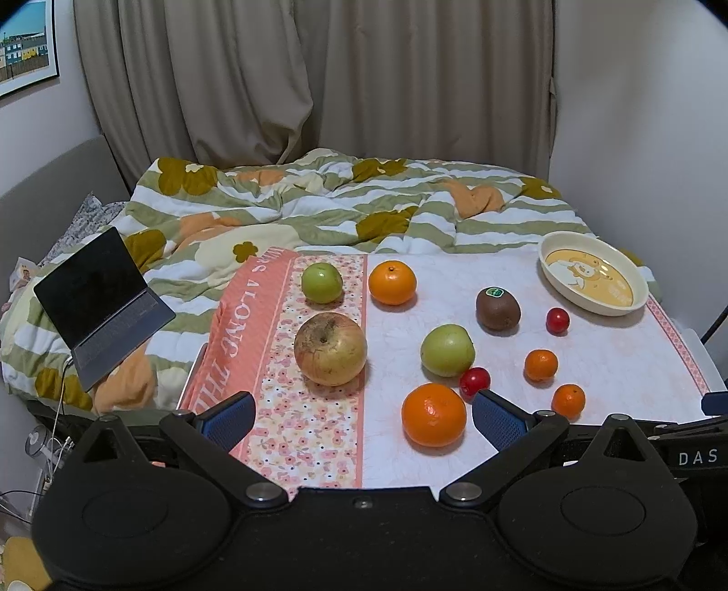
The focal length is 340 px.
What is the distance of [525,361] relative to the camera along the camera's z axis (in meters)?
0.337

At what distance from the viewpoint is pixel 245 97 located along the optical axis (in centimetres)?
115.3

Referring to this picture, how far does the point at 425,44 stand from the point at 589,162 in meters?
0.832

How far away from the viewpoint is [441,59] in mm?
1120

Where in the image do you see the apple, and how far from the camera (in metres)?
(330, 348), 0.309 metres

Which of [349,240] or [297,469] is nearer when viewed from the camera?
[297,469]

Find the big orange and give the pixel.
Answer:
(433, 414)

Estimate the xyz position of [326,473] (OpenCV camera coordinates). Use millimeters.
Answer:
(-34, 137, 276)

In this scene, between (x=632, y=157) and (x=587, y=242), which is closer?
(x=587, y=242)

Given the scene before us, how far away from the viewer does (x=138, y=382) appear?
59.5cm

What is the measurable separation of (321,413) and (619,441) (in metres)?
0.279

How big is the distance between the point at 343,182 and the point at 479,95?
782mm

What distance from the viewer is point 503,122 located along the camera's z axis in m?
1.335

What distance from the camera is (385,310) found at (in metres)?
0.427

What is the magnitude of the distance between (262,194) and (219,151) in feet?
1.591

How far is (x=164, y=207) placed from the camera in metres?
0.985

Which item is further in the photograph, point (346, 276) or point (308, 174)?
point (308, 174)

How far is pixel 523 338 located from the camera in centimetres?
38.2

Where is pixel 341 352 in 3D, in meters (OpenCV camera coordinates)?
(-0.022, 0.031, 0.309)
